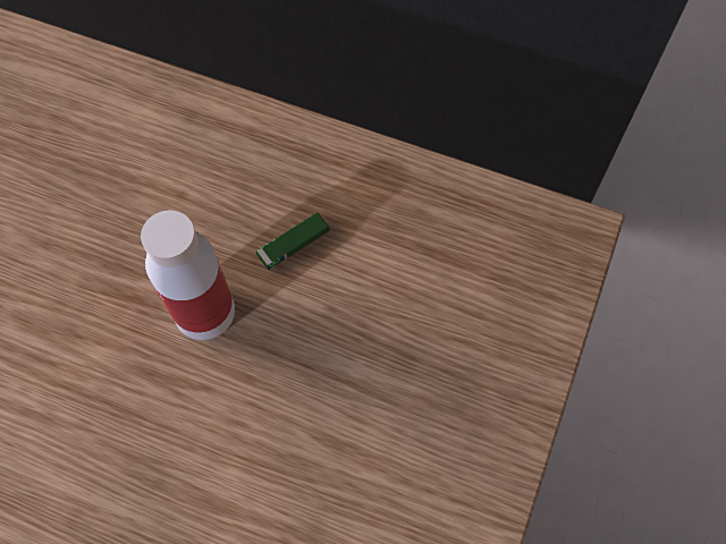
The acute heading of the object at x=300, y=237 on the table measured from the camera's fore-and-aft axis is 55°.
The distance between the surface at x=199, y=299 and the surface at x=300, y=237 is 10.8 centimeters.
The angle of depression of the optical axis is 66°.
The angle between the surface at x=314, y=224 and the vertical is 90°.
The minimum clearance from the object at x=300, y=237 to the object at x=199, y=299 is 3.1 centimeters.
